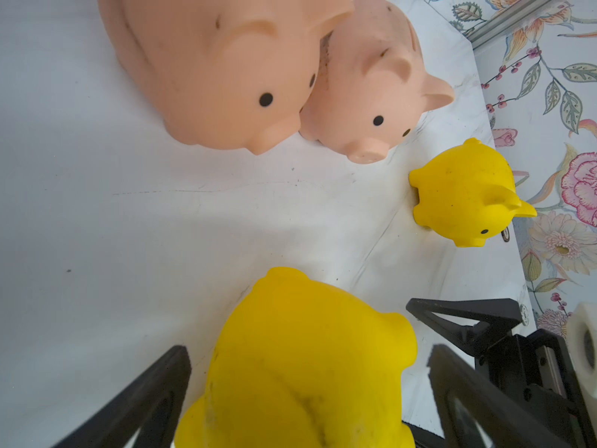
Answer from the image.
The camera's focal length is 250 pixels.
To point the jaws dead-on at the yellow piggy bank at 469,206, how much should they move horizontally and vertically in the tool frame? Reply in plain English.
To center the yellow piggy bank at 469,206 on the tool axis, the gripper moves 172 mm to the right and 24 mm down.

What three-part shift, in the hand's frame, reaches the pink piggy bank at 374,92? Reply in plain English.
44 mm to the right, 83 mm up and 127 mm forward to get there.

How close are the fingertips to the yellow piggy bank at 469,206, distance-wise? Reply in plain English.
Roughly 255 mm.

